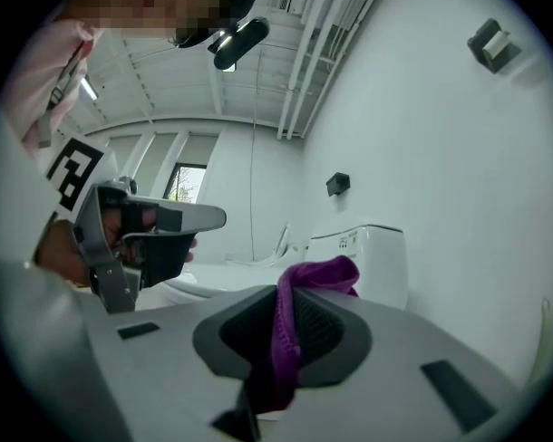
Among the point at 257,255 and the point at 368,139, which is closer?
the point at 368,139

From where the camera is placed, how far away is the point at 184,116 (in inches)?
77.50

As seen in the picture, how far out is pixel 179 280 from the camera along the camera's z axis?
23.3cm

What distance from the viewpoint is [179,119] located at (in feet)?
6.899

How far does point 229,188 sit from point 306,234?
1285mm

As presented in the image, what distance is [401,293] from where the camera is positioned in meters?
0.246

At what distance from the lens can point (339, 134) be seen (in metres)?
1.049

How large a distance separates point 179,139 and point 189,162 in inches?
21.46

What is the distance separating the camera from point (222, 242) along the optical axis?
5.826 ft

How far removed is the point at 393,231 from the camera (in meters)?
0.294

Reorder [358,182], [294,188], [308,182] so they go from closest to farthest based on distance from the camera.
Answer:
[358,182] → [308,182] → [294,188]

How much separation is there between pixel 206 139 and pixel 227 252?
2193 mm

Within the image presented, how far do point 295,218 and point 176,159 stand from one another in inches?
94.62

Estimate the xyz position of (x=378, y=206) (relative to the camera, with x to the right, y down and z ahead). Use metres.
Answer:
(0.520, -0.070, 0.596)

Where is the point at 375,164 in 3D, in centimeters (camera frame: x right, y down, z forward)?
(55.5, -31.8, 62.7)

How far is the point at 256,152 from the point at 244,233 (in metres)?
1.368

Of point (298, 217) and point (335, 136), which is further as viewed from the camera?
point (298, 217)

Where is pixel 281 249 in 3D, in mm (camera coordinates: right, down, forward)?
(39, 225, 1066)

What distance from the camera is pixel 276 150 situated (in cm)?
223.3

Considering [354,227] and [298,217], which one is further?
[298,217]

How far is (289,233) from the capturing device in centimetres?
112.2

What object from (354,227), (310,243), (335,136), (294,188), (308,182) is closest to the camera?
(354,227)

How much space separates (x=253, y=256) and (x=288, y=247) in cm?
83.6
